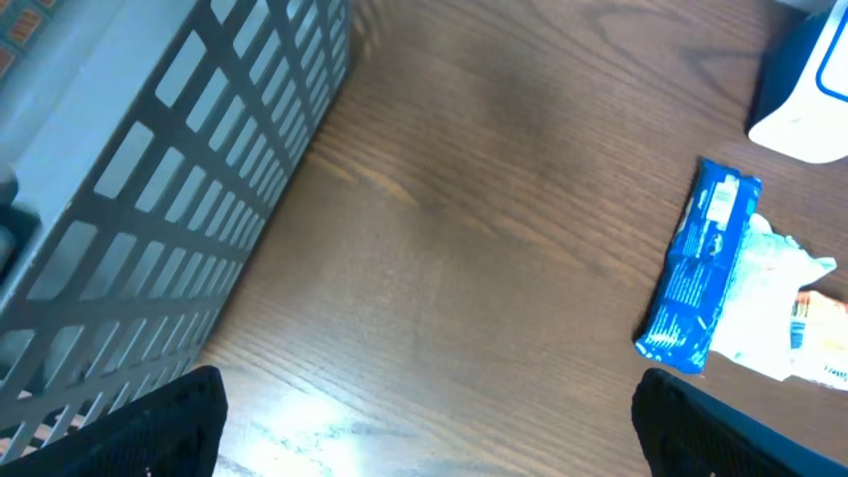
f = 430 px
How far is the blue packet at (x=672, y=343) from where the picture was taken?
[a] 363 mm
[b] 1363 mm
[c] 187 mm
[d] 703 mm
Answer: a
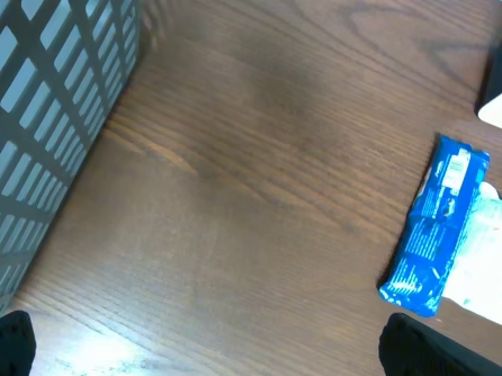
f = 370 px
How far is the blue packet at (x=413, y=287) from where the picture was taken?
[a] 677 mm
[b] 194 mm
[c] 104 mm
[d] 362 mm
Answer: d
